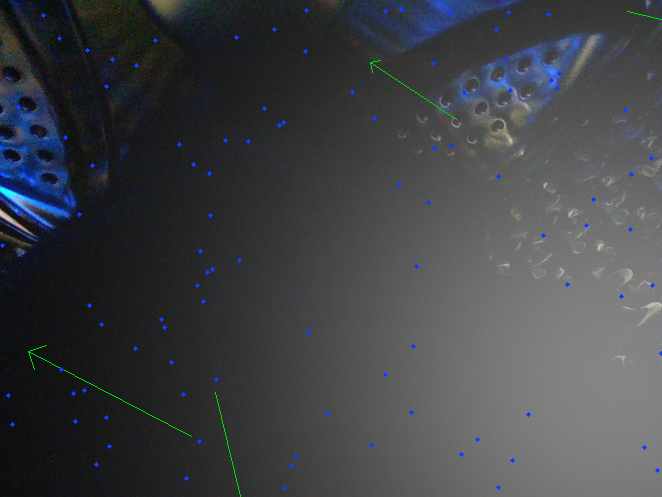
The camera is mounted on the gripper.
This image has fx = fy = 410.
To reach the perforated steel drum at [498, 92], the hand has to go right.
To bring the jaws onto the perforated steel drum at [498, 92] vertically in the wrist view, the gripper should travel 2.1 cm up.
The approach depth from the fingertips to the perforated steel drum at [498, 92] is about 23.0 cm.
